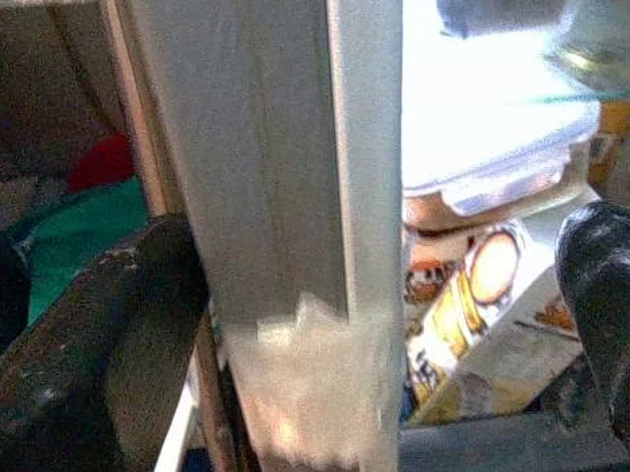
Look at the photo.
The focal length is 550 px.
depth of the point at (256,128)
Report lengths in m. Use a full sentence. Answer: The range from the camera to the point at (256,128) is 0.074 m.
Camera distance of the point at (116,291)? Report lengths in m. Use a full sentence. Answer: The distance from the camera to the point at (116,291) is 0.071 m.
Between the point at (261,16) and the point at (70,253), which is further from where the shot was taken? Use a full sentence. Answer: Comparing the point at (70,253) with the point at (261,16), the object at greater depth is the point at (70,253).
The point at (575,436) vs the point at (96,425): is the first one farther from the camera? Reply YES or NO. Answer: YES
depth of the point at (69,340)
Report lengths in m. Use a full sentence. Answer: As far as I can tell, the point at (69,340) is 0.065 m from the camera.
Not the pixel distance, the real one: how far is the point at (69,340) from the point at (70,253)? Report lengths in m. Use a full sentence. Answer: Measured in 3D, the distance from the point at (69,340) to the point at (70,253) is 0.462 m.
